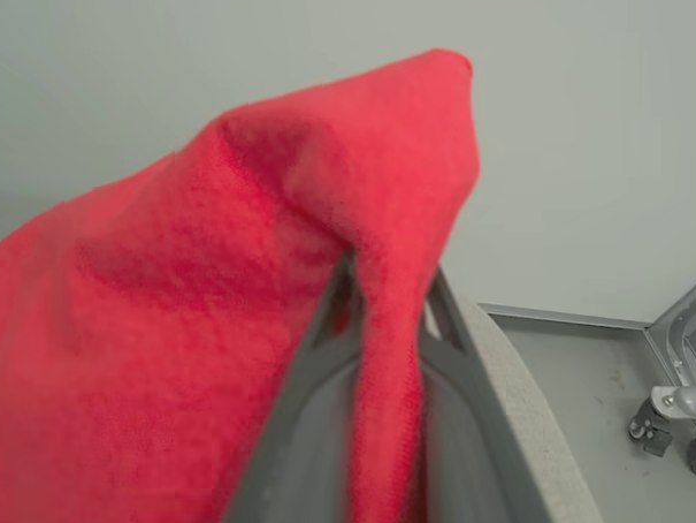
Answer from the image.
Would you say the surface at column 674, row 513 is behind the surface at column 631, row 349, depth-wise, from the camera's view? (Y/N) N
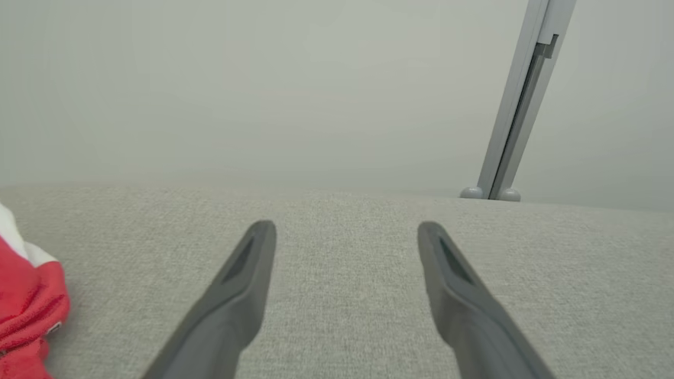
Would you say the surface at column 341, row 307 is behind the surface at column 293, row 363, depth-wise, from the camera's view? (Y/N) Y
